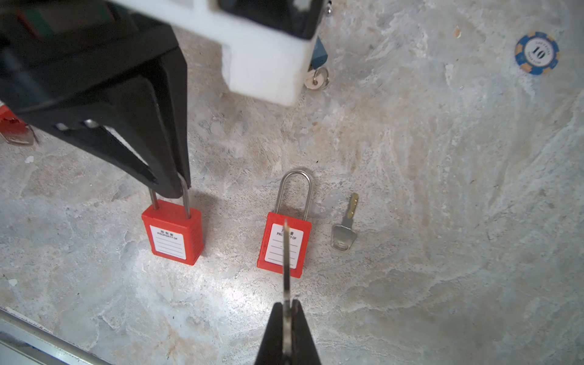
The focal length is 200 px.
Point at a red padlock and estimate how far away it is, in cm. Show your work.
Pixel: (270, 257)
Opposite edges: (267, 217), (311, 226)
Apparent size = sqrt((311 - 267)^2 + (226 - 217)^2) = 45 px
Real size: about 3.8 cm
Depth = focal length * real size / apparent size = 200 * 3.8 / 45 = 16.9 cm
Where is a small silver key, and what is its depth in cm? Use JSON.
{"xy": [343, 238], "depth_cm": 19.2}
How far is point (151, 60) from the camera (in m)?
0.092
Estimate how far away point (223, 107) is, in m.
0.206
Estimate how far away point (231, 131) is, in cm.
20.4
